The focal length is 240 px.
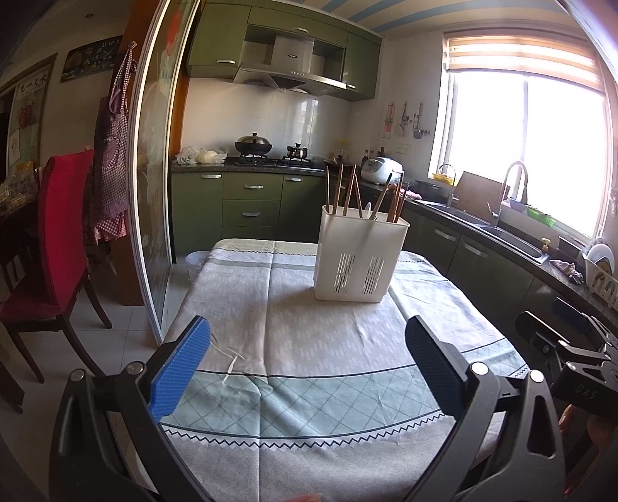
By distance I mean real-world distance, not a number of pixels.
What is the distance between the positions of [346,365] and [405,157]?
1.988 m

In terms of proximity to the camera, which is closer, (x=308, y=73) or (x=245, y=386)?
(x=245, y=386)

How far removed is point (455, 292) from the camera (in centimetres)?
49.1

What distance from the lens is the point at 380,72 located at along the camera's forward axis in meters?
1.787

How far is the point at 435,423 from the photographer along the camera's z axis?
19.9cm

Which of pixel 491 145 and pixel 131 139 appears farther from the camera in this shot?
pixel 491 145

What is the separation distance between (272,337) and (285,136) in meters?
2.258

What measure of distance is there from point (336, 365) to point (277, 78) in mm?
2150

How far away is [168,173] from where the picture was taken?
1.465 meters

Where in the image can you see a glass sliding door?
[154, 173]

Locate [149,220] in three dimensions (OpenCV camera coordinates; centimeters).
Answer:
(-78.4, -16.3, 98.8)

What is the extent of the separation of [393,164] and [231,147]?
1456mm

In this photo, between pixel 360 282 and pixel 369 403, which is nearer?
pixel 369 403

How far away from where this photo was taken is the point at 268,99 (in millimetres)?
1938

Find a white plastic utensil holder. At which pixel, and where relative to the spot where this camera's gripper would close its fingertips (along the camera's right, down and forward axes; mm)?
(361, 259), offset (90, -25, 255)

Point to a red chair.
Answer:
(57, 231)

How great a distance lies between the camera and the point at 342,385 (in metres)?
0.258

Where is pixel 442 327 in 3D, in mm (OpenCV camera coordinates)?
(251, 138, 374)

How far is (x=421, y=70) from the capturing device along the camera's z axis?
56.48 inches

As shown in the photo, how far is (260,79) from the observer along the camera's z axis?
1684 mm
